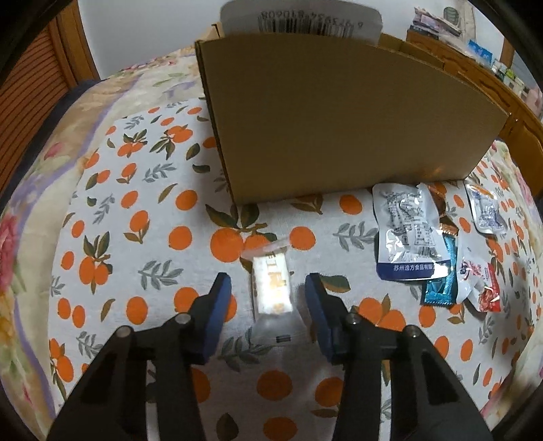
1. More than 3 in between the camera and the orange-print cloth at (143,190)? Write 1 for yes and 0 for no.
1
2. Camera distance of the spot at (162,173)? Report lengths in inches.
The spot at (162,173) sits about 7.4 in away.
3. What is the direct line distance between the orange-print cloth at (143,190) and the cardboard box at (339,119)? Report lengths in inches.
The distance is about 7.2 in.
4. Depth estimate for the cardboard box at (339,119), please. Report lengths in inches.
The depth is 4.0 in.
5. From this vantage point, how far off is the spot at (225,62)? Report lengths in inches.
2.6 in or so.
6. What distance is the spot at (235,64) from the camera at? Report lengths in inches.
Maybe 2.7 in.
